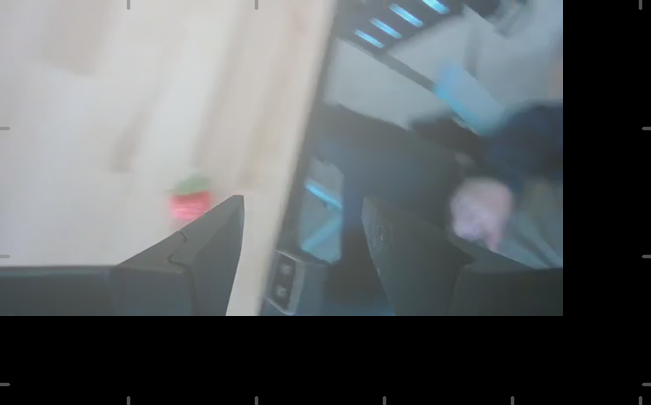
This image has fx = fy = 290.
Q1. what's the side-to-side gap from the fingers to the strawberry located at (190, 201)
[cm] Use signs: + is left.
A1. +8.3

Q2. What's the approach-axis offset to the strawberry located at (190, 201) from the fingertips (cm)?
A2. 10.1

